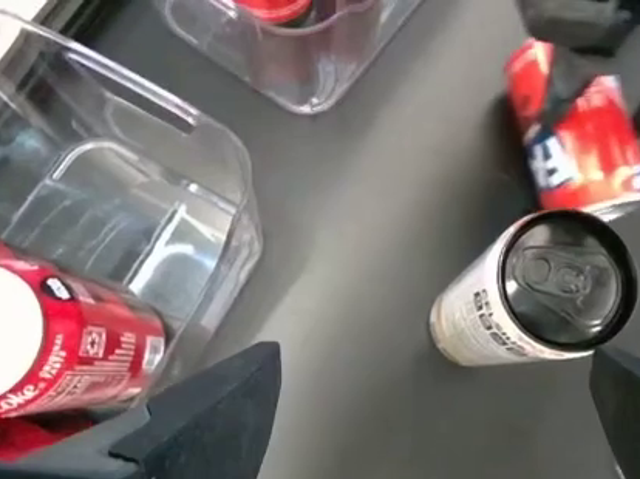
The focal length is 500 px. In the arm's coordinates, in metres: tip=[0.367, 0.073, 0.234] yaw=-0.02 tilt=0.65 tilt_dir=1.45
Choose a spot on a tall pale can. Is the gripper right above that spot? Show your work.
Tall pale can: at (534, 294)
Spot straight below the gripper: (382, 414)
Gap right in the picture ≈ 0.047 m
Gap up in the picture ≈ 0.037 m
Picture right, in the arm's axes = (cos(yaw), sin(yaw)) = (cos(-0.02), sin(-0.02)) = (1.000, -0.020)
Picture up, in the arm's axes = (-sin(yaw), cos(yaw)) = (0.020, 1.000)
Move = gap right · picture right + gap up · picture up = 0.047 · (1.000, -0.020) + 0.037 · (0.020, 1.000) = (0.048, 0.036) m
Target = tip + move = (0.367, 0.073) + (0.048, 0.036) = (0.415, 0.109) m
Length of the move = √(0.048² + 0.036²) = 0.060 m
Lined up (within 0.02 m)? 0.060 ≥ 0.02, so no
